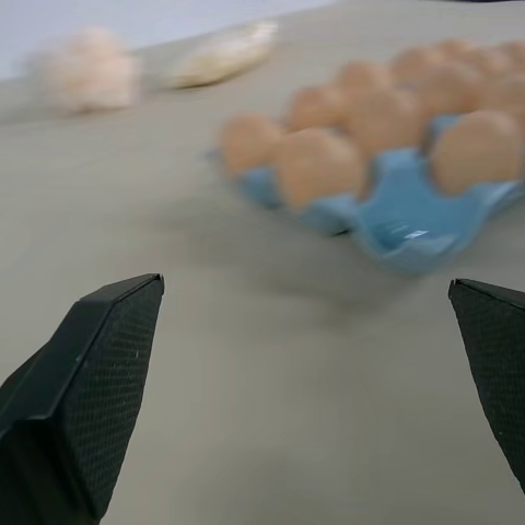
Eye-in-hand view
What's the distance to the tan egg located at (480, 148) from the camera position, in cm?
About 19.7 centimetres.
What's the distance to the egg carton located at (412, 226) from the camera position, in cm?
About 17.9 centimetres.
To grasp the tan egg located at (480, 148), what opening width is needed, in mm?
About 43 millimetres.
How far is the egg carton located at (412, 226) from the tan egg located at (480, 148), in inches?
About 2.2 inches.
